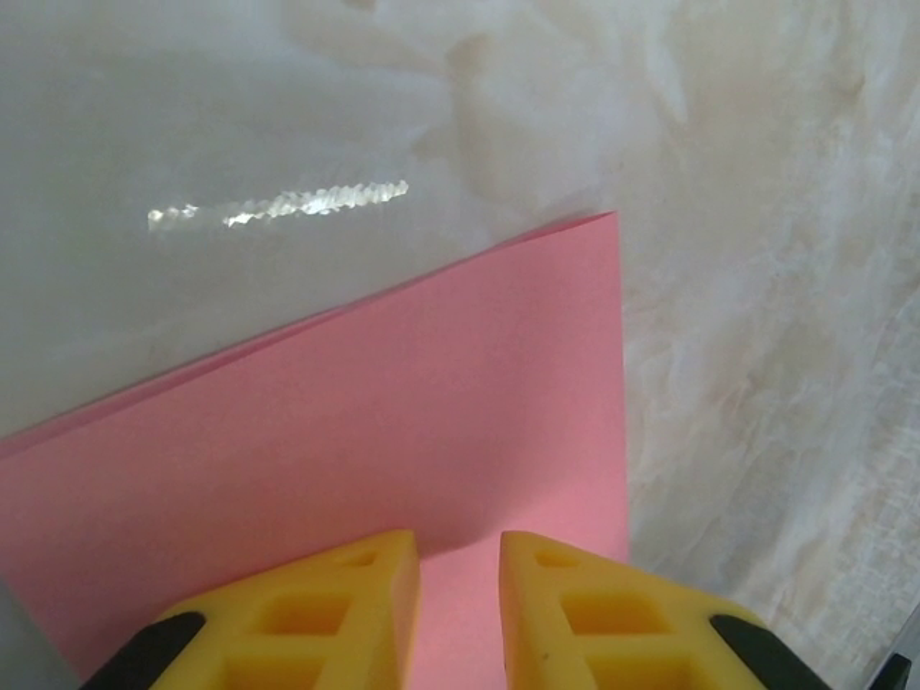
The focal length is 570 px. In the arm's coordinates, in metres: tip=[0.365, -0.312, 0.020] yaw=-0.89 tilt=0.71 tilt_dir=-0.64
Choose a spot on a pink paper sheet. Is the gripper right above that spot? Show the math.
Pink paper sheet: pixel (449, 408)
Spot straight below the gripper: (444, 547)
Error right in the image ≈ 0.000 m
Error up in the image ≈ 0.026 m
Image right, in the arm's axes = (cos(yaw), sin(yaw)) = (cos(-0.89), sin(-0.89)) = (0.629, -0.777)
Image up, in the arm's axes = (-sin(yaw), cos(yaw)) = (0.777, 0.629)
Move = error right · image right + error up · image up = 0.000 · (0.629, -0.777) + 0.026 · (0.777, 0.629) = (0.020, 0.016) m
Target = tip + move = (0.365, -0.312) + (0.020, 0.016) = (0.385, -0.296) m
Distance to move = √(0.020² + 0.016²) = 0.026 m
Lined up (within 0.02 m)? 0.026 ≥ 0.02, so no
